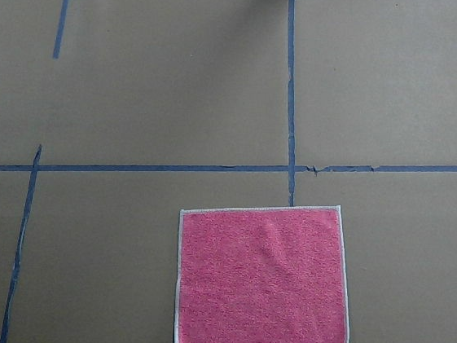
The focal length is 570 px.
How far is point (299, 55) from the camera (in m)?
0.97
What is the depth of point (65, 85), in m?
0.94
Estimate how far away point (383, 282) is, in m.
0.83
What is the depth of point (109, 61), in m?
0.96
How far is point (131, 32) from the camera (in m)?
0.99
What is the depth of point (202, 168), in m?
0.90
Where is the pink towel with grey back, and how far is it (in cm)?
(257, 288), 82.5 cm
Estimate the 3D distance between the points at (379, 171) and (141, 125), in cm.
39.1
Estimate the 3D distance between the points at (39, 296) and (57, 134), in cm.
27.0
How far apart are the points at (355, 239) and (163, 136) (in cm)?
35.2
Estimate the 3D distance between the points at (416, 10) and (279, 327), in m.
0.62
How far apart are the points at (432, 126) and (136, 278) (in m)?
0.52
